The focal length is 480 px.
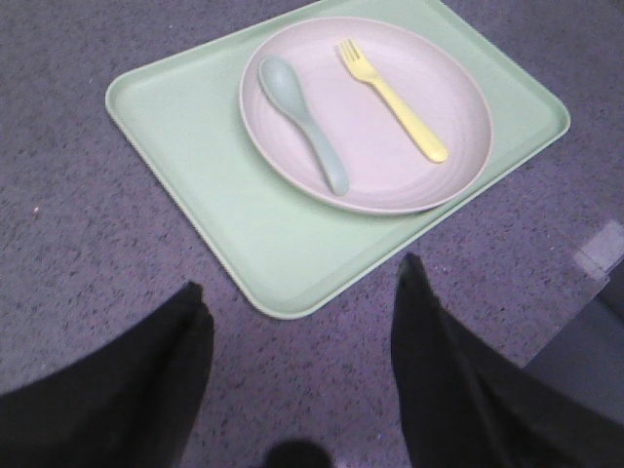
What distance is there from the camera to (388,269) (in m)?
0.375

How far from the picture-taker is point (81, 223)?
1.172ft

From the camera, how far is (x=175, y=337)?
9.2 cm

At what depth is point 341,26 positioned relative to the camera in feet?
1.553

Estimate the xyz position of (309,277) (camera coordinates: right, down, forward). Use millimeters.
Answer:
(-3, 49, 360)

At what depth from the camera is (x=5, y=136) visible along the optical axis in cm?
38.6

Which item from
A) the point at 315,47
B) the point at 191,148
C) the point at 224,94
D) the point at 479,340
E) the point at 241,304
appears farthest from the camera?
the point at 315,47

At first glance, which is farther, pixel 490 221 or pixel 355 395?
pixel 490 221

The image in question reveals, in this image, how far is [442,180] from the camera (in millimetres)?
415

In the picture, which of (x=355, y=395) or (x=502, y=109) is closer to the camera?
(x=355, y=395)

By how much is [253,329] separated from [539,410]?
282 millimetres

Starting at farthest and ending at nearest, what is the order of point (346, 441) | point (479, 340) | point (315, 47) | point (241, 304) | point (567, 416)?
1. point (315, 47)
2. point (241, 304)
3. point (346, 441)
4. point (479, 340)
5. point (567, 416)

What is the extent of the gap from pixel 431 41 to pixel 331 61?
123 mm

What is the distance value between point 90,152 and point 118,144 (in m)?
0.022

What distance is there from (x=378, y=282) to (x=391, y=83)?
213 millimetres

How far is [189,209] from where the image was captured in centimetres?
36.9

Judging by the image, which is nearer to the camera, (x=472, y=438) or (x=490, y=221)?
(x=472, y=438)

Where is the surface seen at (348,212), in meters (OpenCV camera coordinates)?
(0.029, 0.000, 0.393)

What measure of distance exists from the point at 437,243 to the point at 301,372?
154mm

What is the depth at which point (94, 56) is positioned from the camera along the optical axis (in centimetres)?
44.3

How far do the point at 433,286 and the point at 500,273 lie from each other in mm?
60

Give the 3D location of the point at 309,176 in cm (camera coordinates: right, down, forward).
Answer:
(-0.3, -2.9, 39.3)

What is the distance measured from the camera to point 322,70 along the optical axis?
468 millimetres
